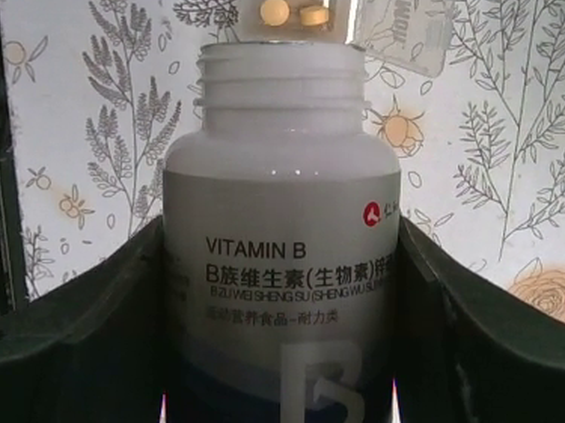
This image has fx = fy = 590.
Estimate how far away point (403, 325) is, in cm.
12.3
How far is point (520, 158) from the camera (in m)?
0.249
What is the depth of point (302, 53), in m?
0.108
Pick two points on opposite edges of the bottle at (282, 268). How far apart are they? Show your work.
Actual span ≈ 4.4 cm
Edge pixels: (167, 268), (393, 268)
Span in pixels = 393 - 167 = 226 px
